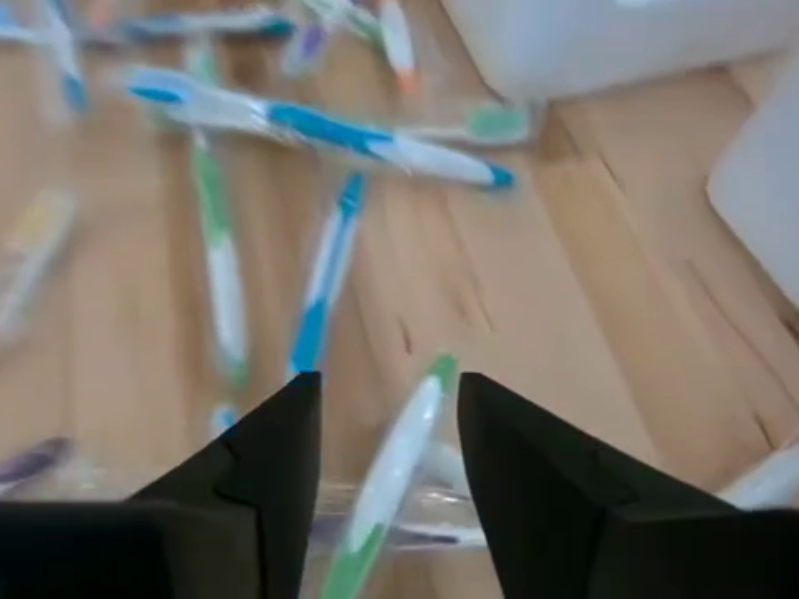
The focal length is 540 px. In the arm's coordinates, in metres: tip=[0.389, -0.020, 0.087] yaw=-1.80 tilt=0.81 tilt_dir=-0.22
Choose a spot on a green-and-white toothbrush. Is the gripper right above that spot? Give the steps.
Green-and-white toothbrush: at (401, 453)
Where the gripper would land: (372, 467)
Offset right in the picture ≈ 0.010 m
Offset up in the picture ≈ 0.004 m
Picture right, in the arm's axes = (cos(yaw), sin(yaw)) = (cos(-1.80), sin(-1.80)) = (-0.227, -0.974)
Picture up, in the arm's axes = (-sin(yaw), cos(yaw)) = (0.974, -0.227)
Move = offset right × picture right + offset up × picture up = 0.010 × (-0.227, -0.974) + 0.004 × (0.974, -0.227) = (0.002, -0.011) m
Goal = tip + move = (0.389, -0.020) + (0.002, -0.011) = (0.391, -0.031) m
Distance to move = √(0.002² + (-0.011)²) = 0.011 m
Lined up (within 0.02 m)? 0.011 < 0.02, so yes
